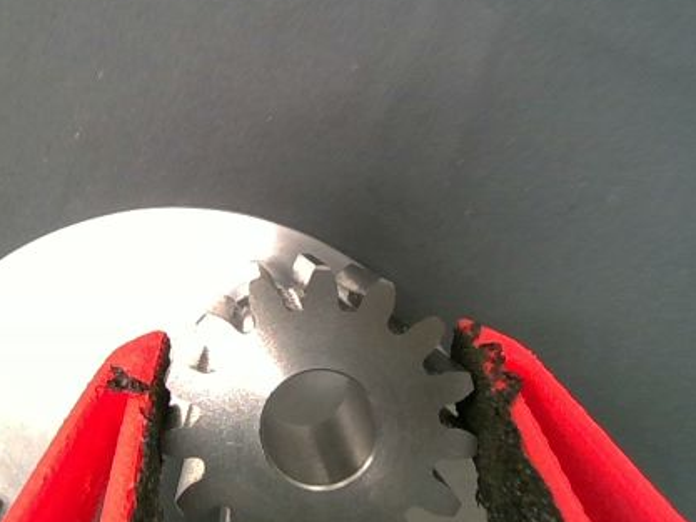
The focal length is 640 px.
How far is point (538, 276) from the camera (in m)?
0.145
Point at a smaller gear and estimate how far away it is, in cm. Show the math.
Position in the image: (319, 447)
Opposite edges: (200, 338), (420, 506)
Span in the image = √((420 − 200)² + (506 − 338)²) = 277 px
Actual span ≈ 3.5 cm
Distance from the camera = focal length × actual span ÷ span in the image = 640 × 3.5 ÷ 277 = 8.1 cm
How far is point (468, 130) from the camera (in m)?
0.146
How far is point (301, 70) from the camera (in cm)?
14.5
